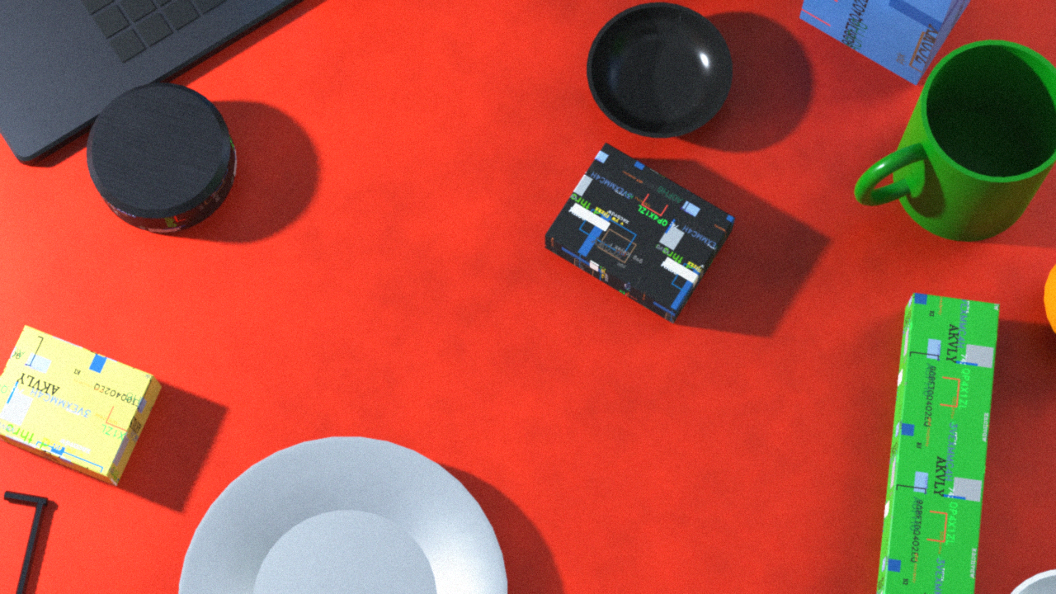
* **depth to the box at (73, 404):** 1.26 metres.
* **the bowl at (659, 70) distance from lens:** 1.34 metres.
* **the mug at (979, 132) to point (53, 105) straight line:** 0.56 metres.
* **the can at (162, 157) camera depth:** 1.30 metres.
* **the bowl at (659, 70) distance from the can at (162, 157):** 0.30 metres.
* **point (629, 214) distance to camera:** 1.29 metres.
